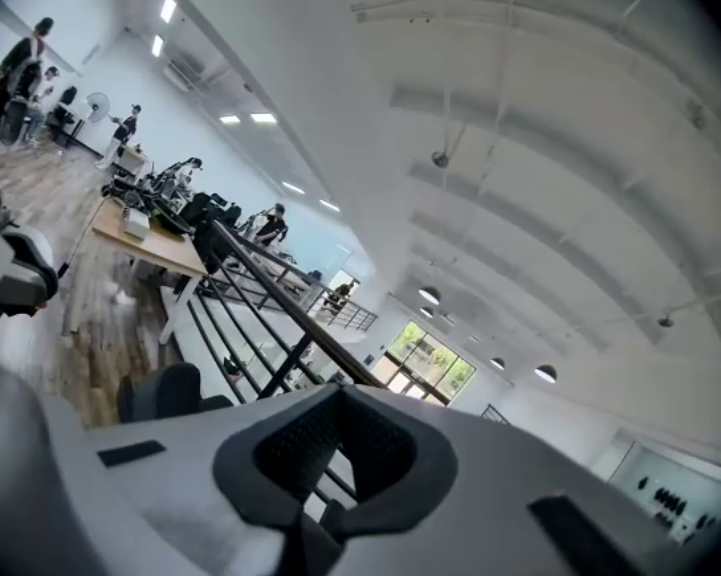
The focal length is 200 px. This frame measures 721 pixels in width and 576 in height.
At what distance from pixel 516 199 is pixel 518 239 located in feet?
2.796

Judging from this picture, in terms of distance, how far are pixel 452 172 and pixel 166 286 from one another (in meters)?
4.242

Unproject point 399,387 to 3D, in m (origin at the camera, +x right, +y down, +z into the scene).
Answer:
(1.496, 3.718, 7.089)

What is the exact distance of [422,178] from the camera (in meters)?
3.293

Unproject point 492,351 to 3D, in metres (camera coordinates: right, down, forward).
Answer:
(4.561, 2.184, 6.178)

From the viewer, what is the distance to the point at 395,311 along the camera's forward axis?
7858mm

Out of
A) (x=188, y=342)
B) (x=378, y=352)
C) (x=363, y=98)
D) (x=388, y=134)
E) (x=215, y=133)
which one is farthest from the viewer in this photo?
(x=378, y=352)

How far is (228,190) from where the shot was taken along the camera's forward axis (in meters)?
5.470

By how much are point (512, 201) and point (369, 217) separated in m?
2.494

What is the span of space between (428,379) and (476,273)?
14.240 ft

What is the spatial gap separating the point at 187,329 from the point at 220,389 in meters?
0.707

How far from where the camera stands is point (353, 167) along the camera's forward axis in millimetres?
2598

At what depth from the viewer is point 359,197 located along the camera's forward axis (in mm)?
3215

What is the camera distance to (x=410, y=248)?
20.638 ft

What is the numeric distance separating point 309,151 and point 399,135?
66.18 inches

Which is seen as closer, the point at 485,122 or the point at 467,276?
the point at 485,122

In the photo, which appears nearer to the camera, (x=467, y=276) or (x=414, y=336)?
(x=467, y=276)

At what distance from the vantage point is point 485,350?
628.2 cm

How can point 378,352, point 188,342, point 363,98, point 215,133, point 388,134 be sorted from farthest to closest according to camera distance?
point 378,352 > point 215,133 > point 388,134 > point 363,98 > point 188,342

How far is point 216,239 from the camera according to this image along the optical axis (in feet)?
5.379

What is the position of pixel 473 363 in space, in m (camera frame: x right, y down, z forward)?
(4.233, 2.796, 6.782)

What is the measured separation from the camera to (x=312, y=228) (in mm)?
6833

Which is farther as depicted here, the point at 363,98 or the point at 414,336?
the point at 414,336
